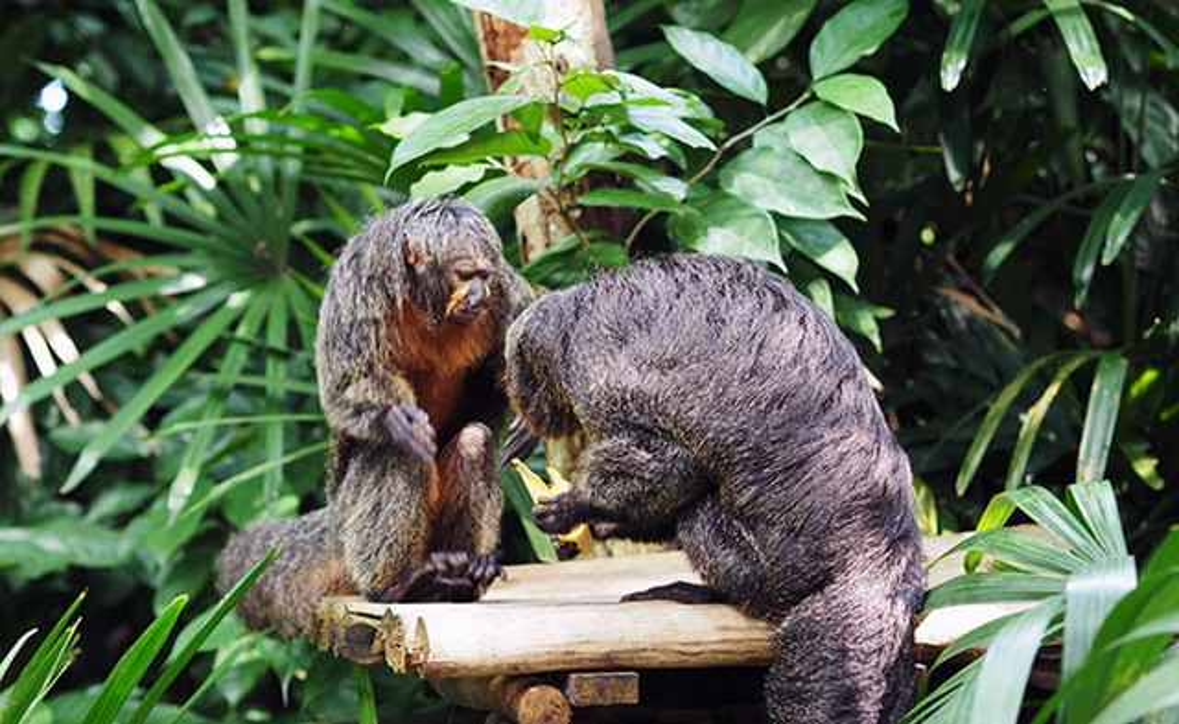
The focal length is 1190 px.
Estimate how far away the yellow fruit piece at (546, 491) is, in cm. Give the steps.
Opposite edges: (522, 462), (572, 557)
Real size ≈ 29.0 cm
Size in pixels = √((572 − 522)² + (557 − 462)²) = 107 px
Depth = focal length × real size ÷ size in pixels = 1190 × 29.0 ÷ 107 = 322.5 cm
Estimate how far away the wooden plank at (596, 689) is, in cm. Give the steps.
Opposite edges: (563, 691), (639, 688)
Real size ≈ 16.5 cm
Size in pixels = √((639 − 563)² + (691 − 688)²) = 76 px
Depth = focal length × real size ÷ size in pixels = 1190 × 16.5 ÷ 76 = 258.4 cm
